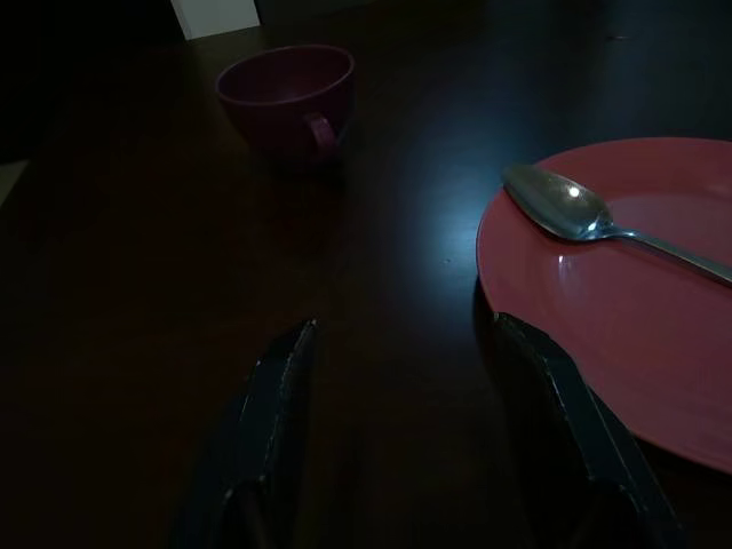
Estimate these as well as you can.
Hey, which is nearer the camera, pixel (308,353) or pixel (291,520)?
pixel (291,520)
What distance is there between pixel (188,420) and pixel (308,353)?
approx. 13.3 centimetres
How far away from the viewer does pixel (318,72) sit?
approx. 36.2 centimetres
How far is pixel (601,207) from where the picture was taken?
approx. 24.9 centimetres
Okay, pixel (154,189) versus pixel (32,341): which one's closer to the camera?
pixel (32,341)
